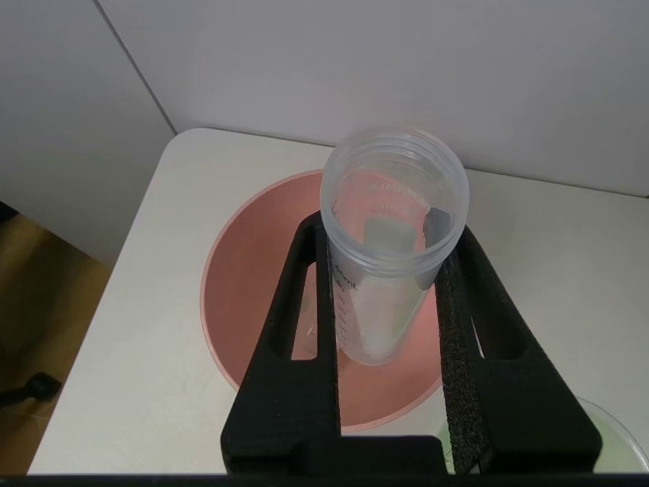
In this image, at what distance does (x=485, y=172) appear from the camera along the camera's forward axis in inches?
13.78

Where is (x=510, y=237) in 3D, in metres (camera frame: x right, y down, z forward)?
(0.143, -0.004, 0.328)

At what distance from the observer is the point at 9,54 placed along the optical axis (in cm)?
34.2

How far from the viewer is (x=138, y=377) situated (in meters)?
0.307

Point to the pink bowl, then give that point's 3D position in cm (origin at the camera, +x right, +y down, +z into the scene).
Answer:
(253,285), at (-4.6, 2.7, 28.8)

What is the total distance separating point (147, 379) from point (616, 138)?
1.178ft

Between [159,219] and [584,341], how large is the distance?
0.330 metres

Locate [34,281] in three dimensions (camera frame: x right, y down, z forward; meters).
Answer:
(-0.758, 0.098, 1.170)

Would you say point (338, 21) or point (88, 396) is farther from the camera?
point (88, 396)

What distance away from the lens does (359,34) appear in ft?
0.821

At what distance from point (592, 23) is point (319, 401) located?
0.238m

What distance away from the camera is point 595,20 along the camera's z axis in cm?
21.0

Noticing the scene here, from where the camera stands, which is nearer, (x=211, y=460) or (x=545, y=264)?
(x=211, y=460)

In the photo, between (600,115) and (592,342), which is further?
(592,342)

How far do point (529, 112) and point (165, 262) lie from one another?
0.921 feet

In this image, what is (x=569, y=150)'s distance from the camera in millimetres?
304

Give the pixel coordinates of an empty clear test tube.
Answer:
(389,257)

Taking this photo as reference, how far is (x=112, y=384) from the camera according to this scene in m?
0.306

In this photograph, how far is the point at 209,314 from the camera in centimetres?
24.0
